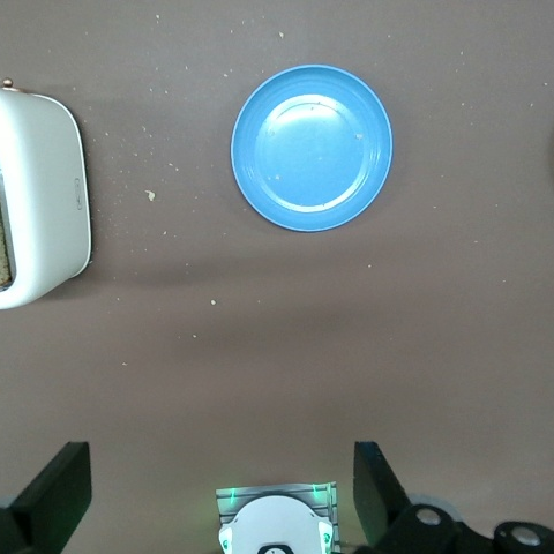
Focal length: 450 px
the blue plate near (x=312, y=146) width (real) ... 19.9 cm.
